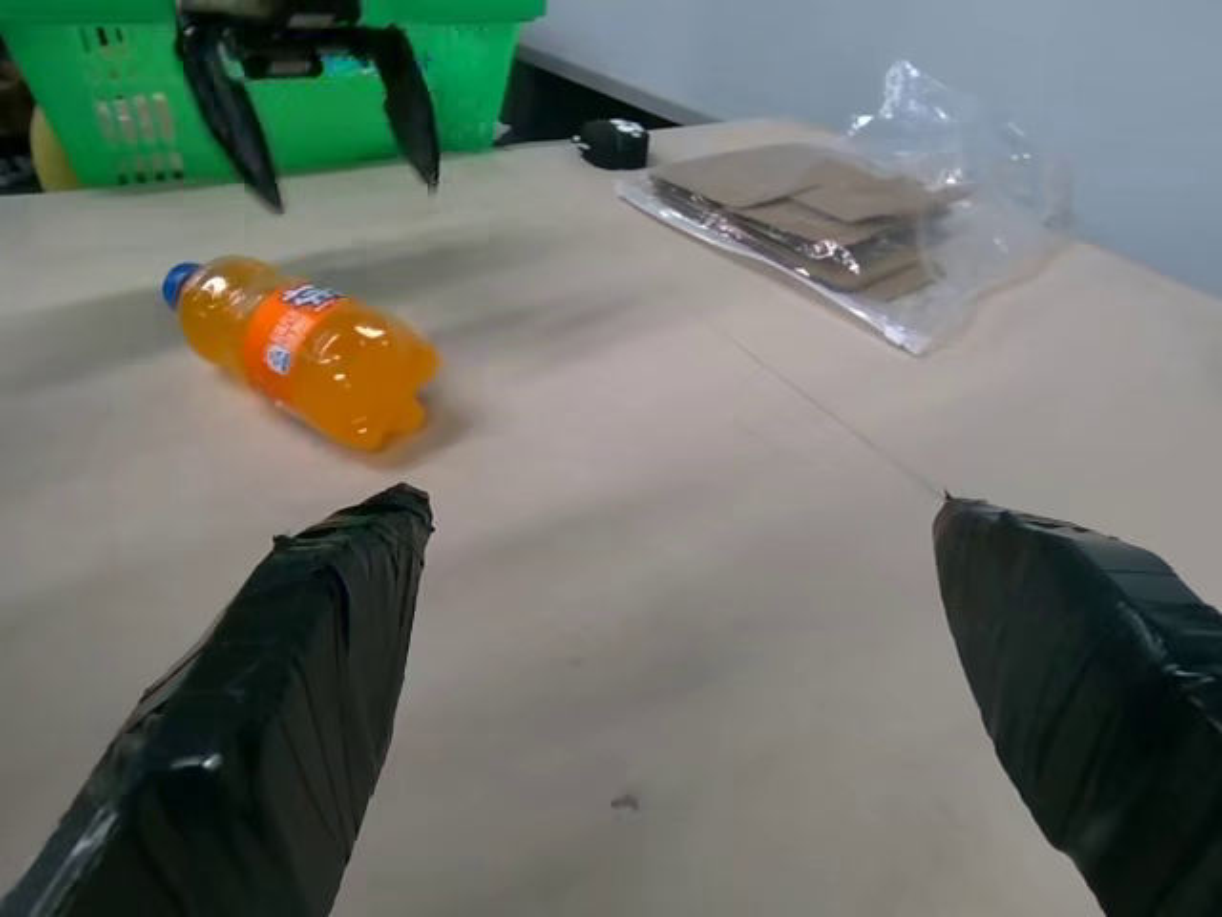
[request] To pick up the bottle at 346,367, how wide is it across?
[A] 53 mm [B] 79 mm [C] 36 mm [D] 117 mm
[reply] [A] 53 mm
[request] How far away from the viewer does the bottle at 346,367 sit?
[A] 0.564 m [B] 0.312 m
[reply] [B] 0.312 m
